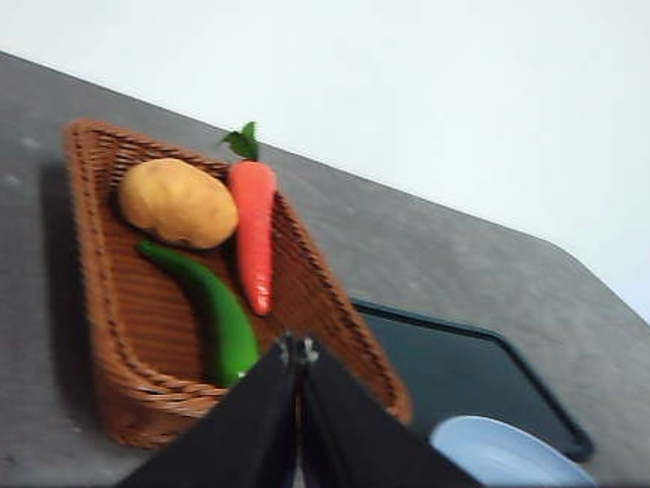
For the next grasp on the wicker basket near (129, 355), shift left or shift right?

left

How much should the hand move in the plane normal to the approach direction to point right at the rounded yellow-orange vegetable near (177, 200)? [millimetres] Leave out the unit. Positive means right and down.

(-89, 91)

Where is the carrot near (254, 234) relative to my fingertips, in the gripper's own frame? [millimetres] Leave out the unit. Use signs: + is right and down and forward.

(-35, 125, 385)

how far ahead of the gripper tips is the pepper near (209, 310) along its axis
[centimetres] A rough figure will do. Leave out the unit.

29

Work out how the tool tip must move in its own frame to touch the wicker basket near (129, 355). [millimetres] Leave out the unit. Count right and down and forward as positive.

(-79, 99, 169)

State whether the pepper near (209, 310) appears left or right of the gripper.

left

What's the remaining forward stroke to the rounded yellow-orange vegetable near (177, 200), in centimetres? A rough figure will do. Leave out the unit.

37

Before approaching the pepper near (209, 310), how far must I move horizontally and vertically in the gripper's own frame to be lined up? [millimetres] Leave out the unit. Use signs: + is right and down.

(-58, 139)

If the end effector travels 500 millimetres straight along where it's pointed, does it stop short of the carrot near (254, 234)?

No

